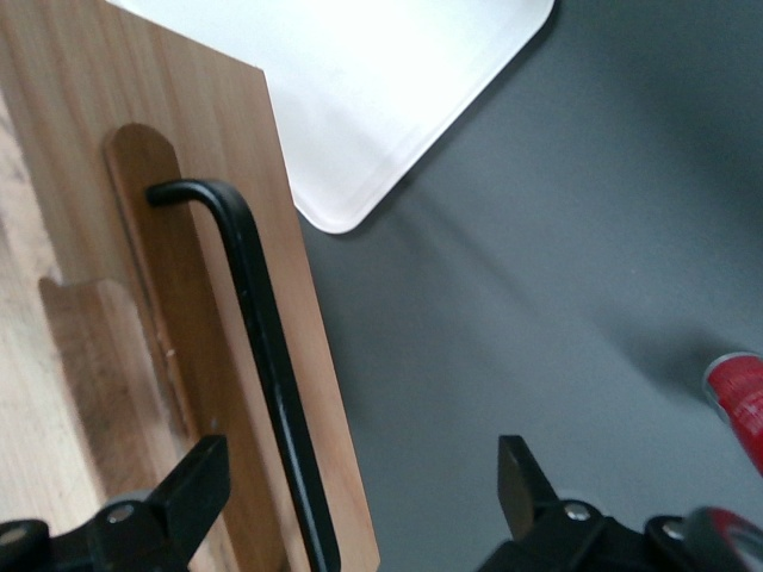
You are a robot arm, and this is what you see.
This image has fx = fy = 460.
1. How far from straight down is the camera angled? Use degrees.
23
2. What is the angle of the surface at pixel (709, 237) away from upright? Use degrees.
90
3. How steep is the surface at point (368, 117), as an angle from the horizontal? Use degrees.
1
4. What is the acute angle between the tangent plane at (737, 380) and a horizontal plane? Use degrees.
89
